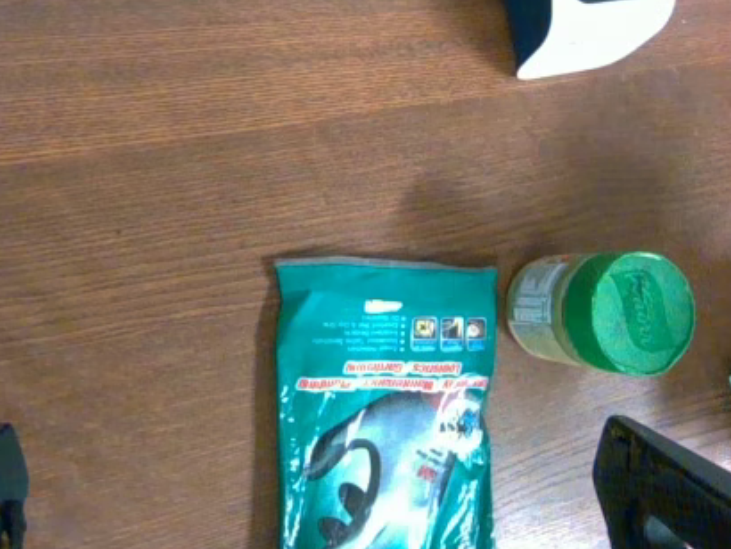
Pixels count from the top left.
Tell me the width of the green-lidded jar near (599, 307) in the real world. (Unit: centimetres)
6.2 centimetres
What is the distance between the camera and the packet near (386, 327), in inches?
13.4 inches
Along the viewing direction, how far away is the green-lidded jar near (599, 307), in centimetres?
30.0 centimetres
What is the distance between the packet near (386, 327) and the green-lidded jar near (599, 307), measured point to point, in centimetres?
11.5 centimetres
